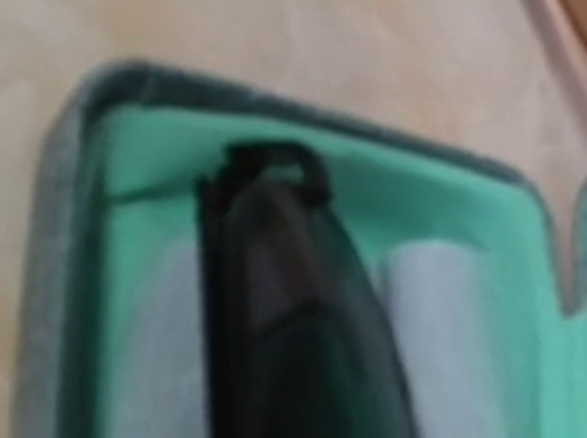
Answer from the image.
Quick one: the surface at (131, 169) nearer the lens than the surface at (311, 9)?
yes
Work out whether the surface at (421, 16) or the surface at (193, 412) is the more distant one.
the surface at (421, 16)
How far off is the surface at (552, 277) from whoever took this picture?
14.4 centimeters
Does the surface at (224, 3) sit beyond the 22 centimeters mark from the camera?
no
